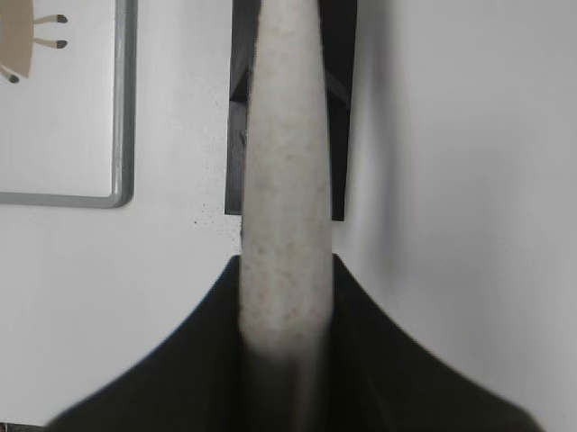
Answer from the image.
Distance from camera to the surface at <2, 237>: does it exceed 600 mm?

nope

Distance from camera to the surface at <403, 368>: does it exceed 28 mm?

yep

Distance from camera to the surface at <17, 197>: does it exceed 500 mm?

nope

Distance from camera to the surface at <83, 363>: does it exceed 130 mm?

yep

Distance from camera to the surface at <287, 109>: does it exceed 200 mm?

nope

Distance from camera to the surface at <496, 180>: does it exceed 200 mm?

yep

